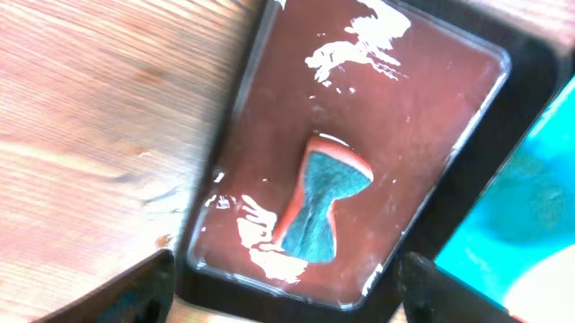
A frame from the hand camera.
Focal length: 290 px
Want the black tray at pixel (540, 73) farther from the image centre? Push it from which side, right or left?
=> left
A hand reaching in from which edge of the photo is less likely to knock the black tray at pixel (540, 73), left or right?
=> left
